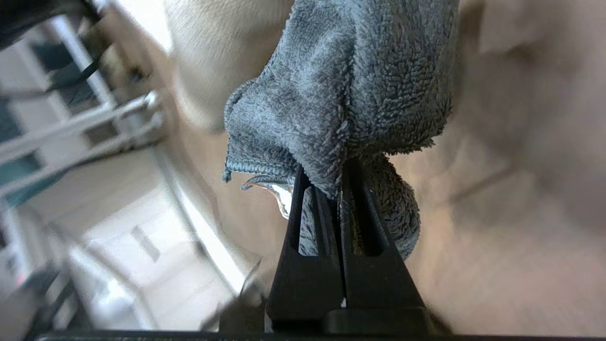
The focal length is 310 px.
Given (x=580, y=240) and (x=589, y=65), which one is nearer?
(x=589, y=65)

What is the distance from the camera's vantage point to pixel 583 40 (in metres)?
0.162

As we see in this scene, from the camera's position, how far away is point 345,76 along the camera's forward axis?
9.7cm

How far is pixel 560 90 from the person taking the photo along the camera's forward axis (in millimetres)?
181

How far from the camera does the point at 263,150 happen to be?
0.375ft

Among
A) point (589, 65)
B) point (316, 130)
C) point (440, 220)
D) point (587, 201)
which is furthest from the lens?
point (440, 220)

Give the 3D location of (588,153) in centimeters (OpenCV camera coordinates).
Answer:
(17.4, -1.1, 18.5)

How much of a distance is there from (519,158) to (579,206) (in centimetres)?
4.6

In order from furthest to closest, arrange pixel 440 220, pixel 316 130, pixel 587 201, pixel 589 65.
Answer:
pixel 440 220 > pixel 587 201 > pixel 589 65 > pixel 316 130

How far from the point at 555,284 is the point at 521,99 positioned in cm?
15.7

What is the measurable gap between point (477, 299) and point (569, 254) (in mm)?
128

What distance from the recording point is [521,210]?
238mm

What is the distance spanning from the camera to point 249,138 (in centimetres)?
11.6

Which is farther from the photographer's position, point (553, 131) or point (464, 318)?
point (464, 318)

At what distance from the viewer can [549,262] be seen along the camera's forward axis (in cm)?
24.0

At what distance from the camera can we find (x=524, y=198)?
23.2 cm

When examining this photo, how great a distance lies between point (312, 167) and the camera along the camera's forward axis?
0.309 feet

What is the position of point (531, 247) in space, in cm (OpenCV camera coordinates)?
(18.6, 6.1, 24.6)

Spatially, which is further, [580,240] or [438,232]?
[438,232]

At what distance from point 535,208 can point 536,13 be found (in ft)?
0.448

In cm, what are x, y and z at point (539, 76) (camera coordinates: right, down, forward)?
(14.6, -5.8, 18.6)

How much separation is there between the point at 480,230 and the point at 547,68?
0.154 m

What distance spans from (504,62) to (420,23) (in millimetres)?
137
